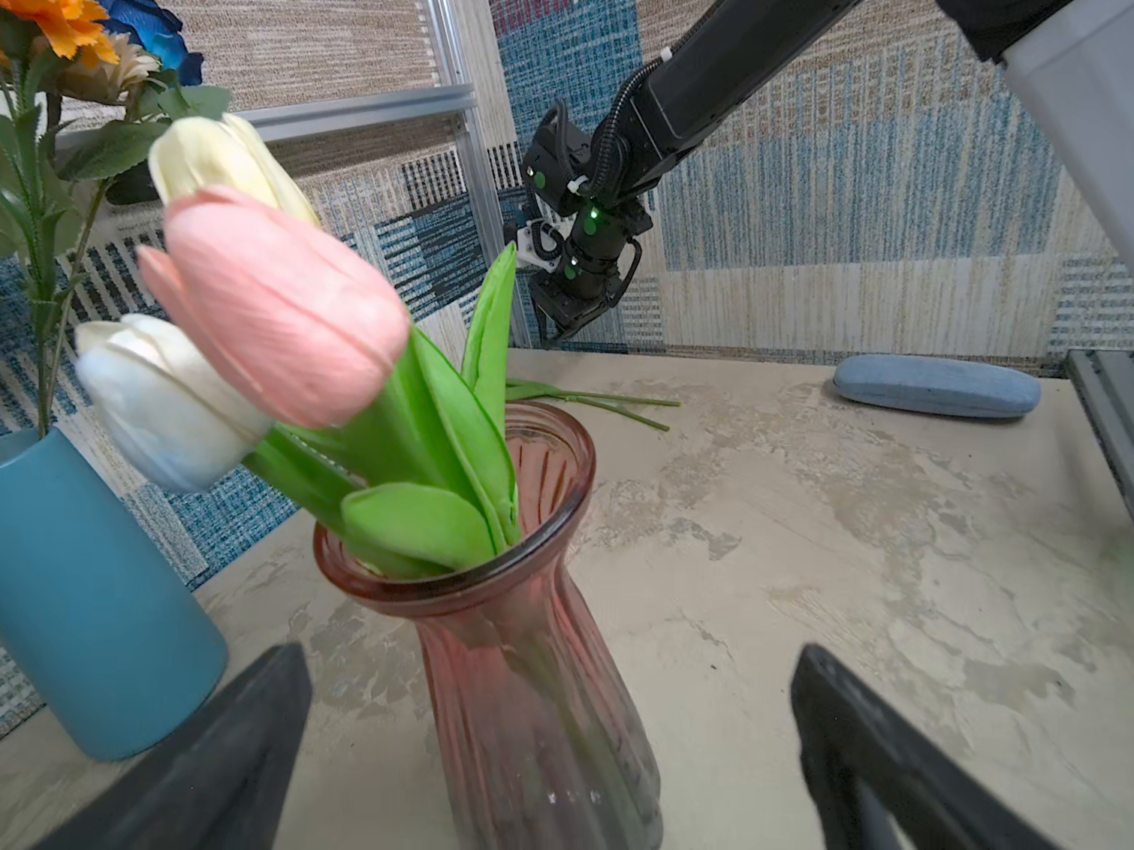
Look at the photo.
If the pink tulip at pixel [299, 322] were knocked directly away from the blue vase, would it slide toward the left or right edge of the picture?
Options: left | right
right
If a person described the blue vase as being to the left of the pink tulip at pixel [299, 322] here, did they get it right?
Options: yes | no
yes
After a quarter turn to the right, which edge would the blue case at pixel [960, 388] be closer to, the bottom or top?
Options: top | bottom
bottom
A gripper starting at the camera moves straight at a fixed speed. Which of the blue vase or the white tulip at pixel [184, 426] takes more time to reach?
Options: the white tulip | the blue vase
the blue vase
